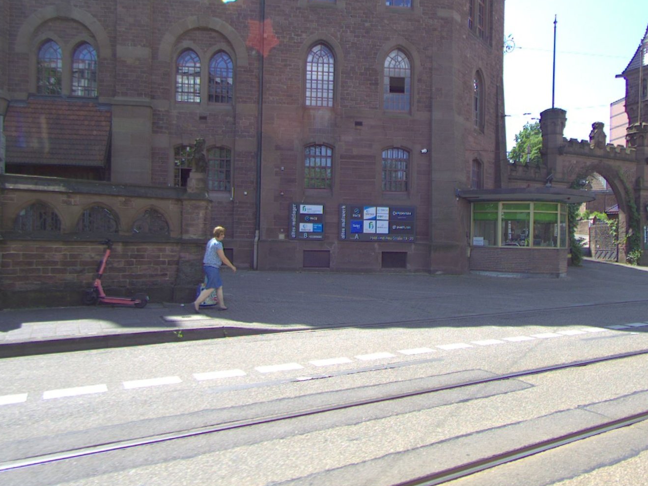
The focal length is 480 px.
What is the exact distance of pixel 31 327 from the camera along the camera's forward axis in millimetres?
7212

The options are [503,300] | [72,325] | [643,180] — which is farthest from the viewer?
[643,180]

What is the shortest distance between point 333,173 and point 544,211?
817 centimetres

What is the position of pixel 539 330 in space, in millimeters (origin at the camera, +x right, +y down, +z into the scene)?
(3622, 1415, 7986)

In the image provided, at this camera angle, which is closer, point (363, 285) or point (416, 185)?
point (363, 285)

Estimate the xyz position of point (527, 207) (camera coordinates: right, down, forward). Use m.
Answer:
(7.64, -1.27, 17.81)

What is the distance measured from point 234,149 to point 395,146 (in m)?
6.21

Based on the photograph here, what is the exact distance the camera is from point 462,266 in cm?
1870

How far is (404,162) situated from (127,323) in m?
13.4

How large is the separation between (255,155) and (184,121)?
9.64ft

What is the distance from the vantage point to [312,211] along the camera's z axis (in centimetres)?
1831

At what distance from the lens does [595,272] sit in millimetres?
19167

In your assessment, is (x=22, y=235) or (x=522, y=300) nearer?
(x=22, y=235)

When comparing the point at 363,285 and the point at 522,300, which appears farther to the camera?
the point at 363,285

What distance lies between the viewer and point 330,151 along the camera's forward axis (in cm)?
1852

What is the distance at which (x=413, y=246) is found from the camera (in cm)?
1868

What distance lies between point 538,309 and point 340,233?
915 centimetres

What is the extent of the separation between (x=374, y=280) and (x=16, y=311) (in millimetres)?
9372

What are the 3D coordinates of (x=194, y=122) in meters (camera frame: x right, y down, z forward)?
(-4.83, -4.36, 18.32)

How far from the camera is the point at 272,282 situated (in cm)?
1341

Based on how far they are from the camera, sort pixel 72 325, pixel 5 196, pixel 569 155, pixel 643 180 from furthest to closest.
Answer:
pixel 643 180, pixel 569 155, pixel 5 196, pixel 72 325

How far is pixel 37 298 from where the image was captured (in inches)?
351

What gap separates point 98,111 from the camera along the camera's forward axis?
1776 centimetres
